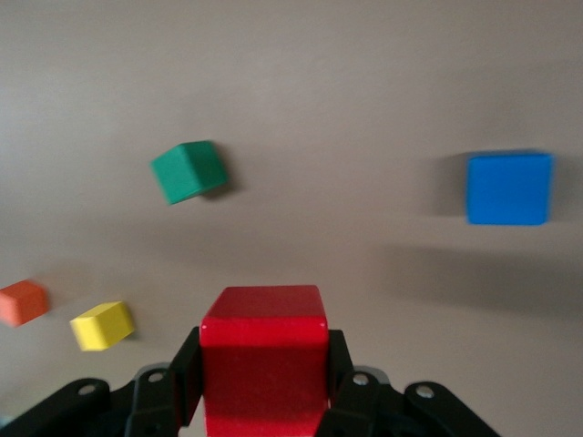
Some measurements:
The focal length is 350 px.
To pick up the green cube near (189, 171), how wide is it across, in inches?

approx. 2.7 inches

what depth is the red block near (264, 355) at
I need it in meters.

approx. 0.137 meters

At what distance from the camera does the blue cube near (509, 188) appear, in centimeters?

approx. 24.4 centimeters

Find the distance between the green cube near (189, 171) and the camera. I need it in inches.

approx. 13.6 inches

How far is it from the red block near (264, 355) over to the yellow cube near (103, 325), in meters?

approx. 0.446 meters

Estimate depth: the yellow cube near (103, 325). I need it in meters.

approx. 0.491 meters

